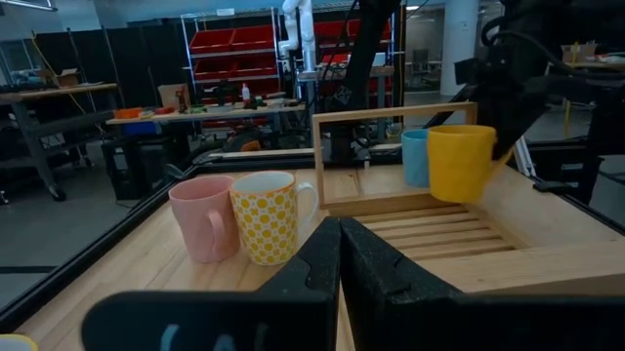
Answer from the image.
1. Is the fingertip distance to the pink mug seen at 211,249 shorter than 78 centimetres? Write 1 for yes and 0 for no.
1
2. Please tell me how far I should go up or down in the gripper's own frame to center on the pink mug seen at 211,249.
17.4 centimetres down.
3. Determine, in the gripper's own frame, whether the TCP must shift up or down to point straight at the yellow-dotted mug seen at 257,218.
Down.
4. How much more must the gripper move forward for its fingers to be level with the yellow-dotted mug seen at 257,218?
24.2 centimetres.
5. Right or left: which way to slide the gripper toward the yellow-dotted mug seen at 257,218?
Left.
